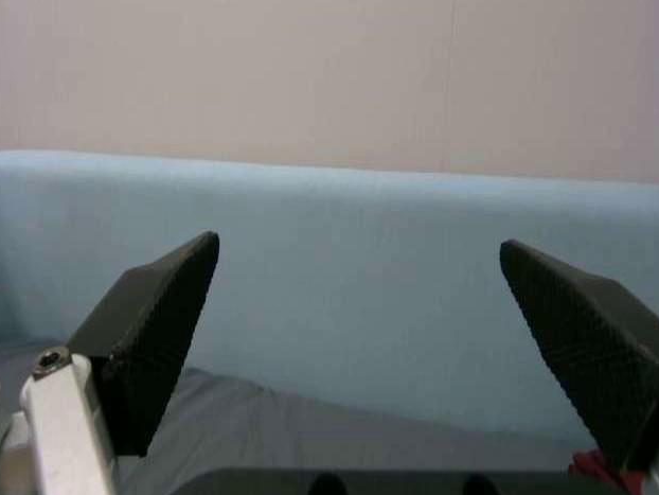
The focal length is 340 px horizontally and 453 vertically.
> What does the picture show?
An open gripper with two black fingers faces a pale blue padded backrest, with grey fabric below it and a plain beige-pink wall behind.
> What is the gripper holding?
The gripper isn't holding anything.
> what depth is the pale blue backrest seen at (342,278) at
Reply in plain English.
Around 39.7 centimeters.
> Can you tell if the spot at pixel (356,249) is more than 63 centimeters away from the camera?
no
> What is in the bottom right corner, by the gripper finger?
Something red, only partly visible
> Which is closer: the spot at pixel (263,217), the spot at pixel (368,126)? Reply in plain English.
Going with the spot at pixel (263,217).
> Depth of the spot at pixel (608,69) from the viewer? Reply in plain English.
It's 42.5 centimeters away.
